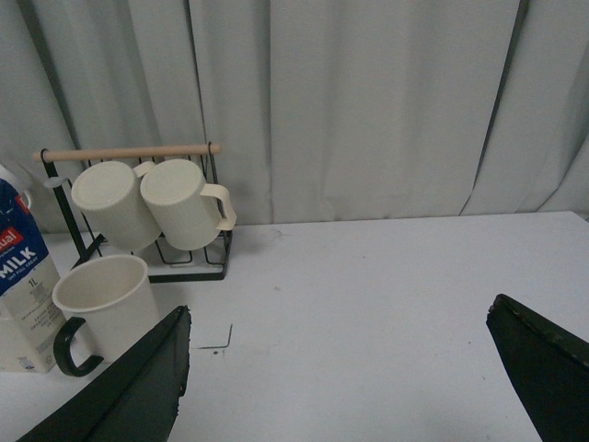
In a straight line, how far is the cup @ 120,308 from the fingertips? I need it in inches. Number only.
12.8
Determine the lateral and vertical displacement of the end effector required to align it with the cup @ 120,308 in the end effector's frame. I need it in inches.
left 7.2, down 7.2
